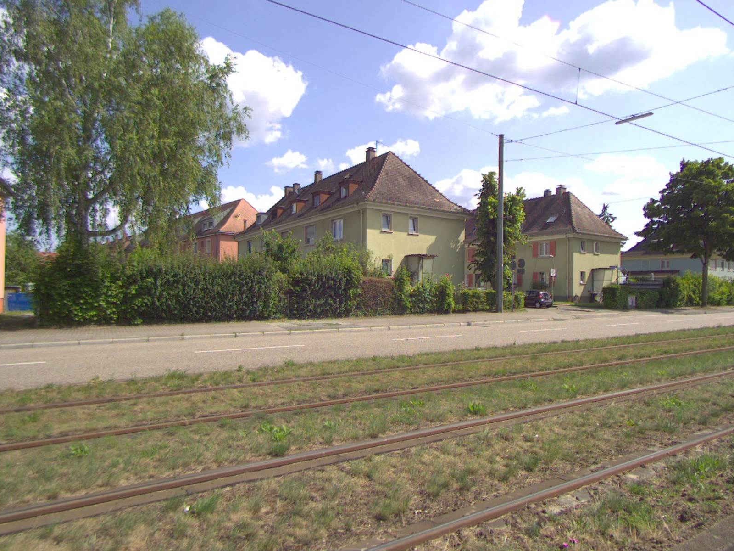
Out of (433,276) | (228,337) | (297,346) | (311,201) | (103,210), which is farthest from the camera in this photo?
(311,201)

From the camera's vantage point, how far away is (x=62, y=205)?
1609 centimetres

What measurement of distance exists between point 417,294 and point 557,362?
16.3 m

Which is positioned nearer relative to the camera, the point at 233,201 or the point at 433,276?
the point at 433,276

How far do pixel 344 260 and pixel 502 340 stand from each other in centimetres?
1096

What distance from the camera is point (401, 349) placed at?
35.7 feet

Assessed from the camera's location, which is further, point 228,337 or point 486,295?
point 486,295

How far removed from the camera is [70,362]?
29.2 feet

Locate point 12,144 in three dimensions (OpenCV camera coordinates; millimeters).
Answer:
(-12319, -4351, 15423)

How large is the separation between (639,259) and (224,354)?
7137 cm

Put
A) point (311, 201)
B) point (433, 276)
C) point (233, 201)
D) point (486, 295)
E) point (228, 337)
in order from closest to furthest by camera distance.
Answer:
point (228, 337) → point (486, 295) → point (433, 276) → point (311, 201) → point (233, 201)

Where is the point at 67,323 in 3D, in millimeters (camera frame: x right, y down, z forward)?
(-10990, 1688, 16306)

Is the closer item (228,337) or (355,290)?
(228,337)

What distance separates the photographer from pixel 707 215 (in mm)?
36936

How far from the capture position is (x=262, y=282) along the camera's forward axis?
20.1 metres

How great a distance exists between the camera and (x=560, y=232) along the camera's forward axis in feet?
141

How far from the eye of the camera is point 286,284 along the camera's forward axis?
835 inches

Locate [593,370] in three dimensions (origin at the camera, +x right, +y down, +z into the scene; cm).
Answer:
(394, 159, 795)

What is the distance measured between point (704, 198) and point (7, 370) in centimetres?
4628

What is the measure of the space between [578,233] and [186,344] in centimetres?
3981

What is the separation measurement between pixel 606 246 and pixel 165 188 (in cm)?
4200

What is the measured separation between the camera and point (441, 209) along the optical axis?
102 ft

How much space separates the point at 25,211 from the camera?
54.8 feet
